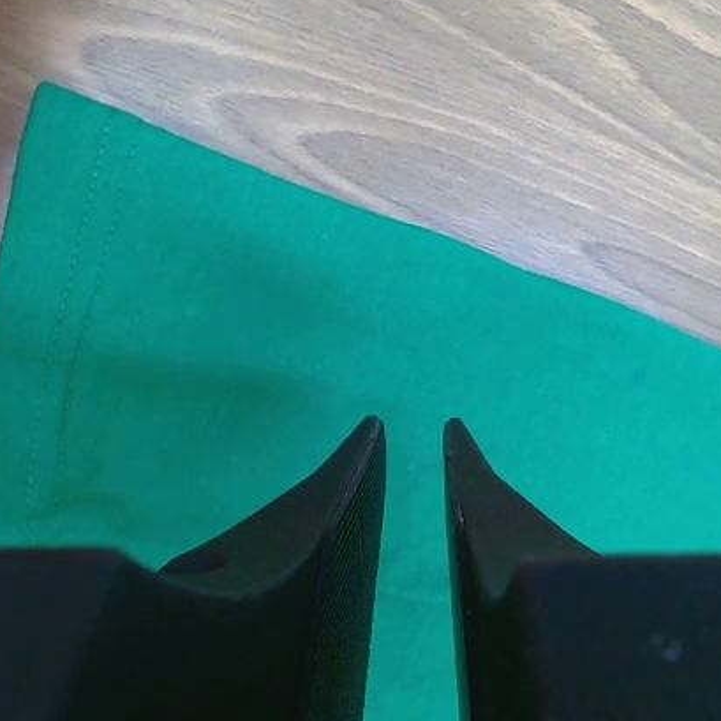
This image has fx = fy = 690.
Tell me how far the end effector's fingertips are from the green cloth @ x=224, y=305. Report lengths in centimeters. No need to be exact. about 7cm
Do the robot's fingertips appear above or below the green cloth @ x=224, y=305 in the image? below
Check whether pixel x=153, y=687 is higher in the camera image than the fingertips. no
